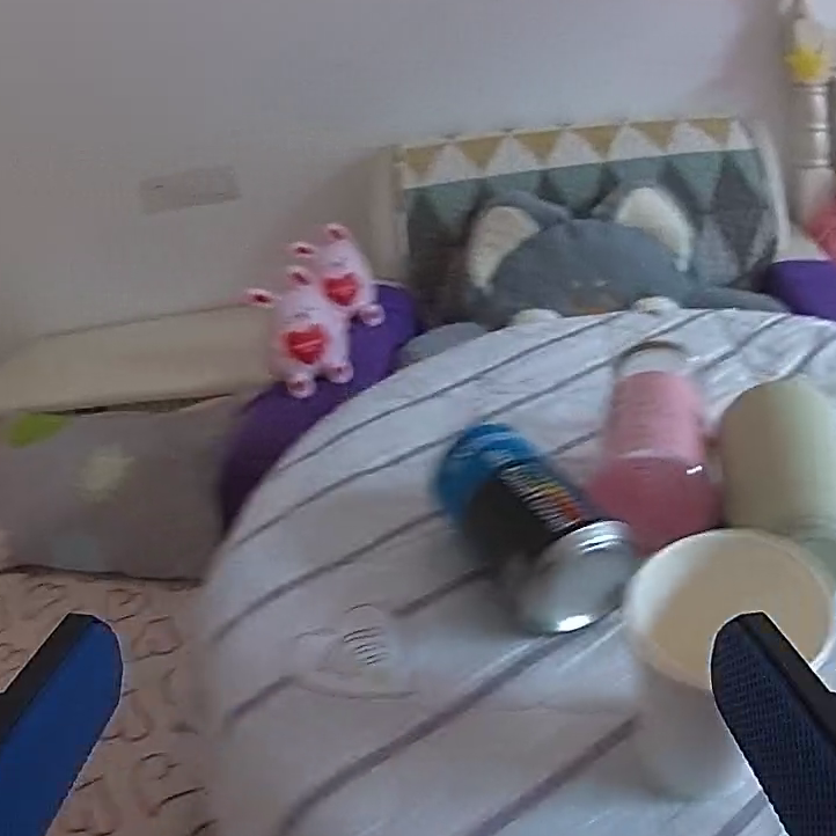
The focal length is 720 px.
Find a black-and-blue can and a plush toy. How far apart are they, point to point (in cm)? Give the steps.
Black-and-blue can: pixel (558, 558), depth ≈ 30.3 cm
Plush toy: pixel (308, 349), depth ≈ 92.0 cm
Gap in the image plane ≈ 24.6 cm
Depth gap = 92.0 − 30.3 = 61.7 cm
Straight-line distance = √(gap in the image plane² + depth gap²) = √(24.6² + 61.7²) = 66.4 cm
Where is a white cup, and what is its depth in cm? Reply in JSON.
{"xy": [706, 579], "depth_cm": 23.1}
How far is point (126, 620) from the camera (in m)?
1.00
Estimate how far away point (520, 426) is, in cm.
49.7
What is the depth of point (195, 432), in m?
1.13
